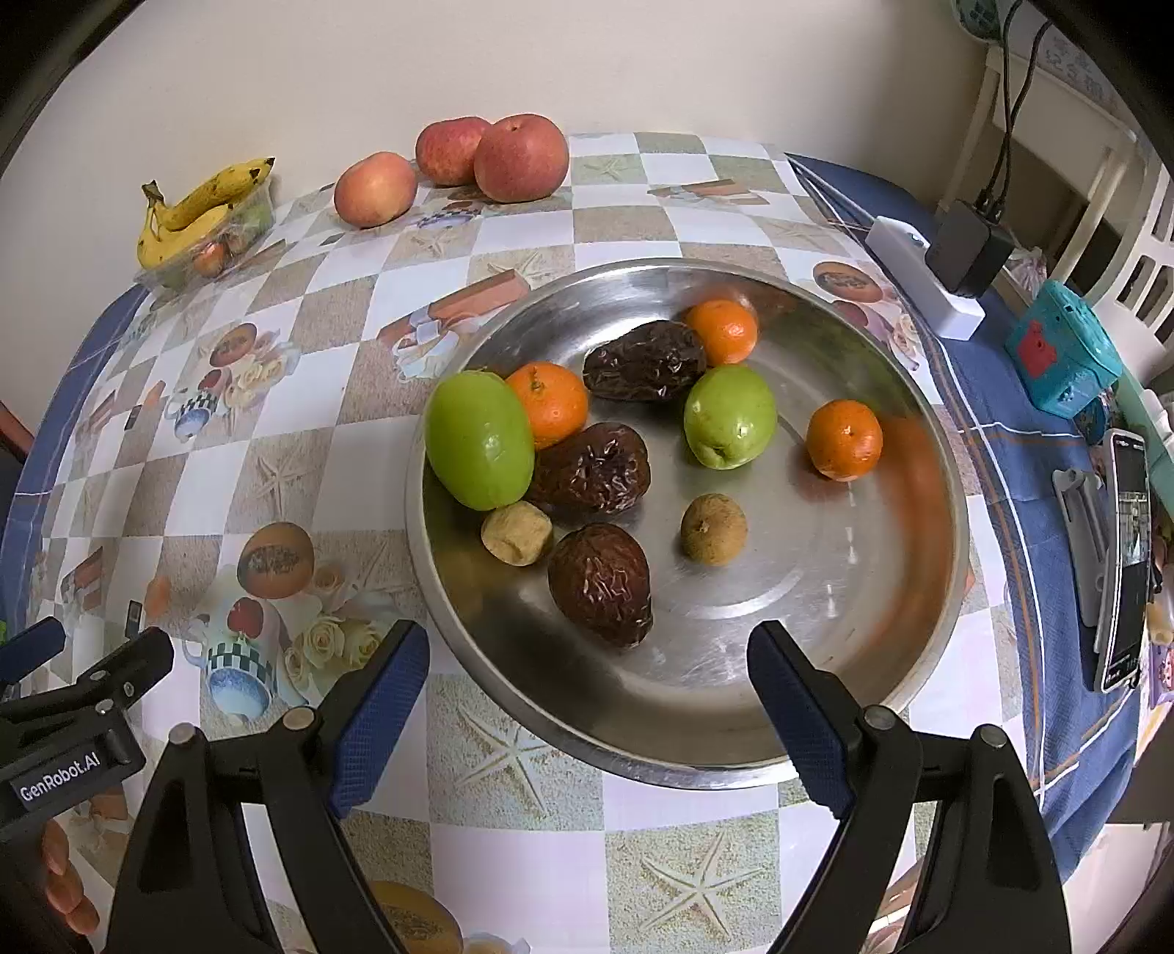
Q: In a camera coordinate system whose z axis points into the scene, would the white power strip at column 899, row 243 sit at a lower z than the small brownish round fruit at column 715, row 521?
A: No.
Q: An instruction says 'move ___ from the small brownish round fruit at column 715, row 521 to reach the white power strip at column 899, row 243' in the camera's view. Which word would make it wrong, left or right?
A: Left.
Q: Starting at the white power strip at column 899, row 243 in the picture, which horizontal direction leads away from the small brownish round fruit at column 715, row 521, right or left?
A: Right.
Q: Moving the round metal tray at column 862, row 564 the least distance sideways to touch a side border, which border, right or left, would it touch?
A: Right.
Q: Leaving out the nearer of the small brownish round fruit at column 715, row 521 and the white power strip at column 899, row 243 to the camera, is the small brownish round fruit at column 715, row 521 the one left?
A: No.
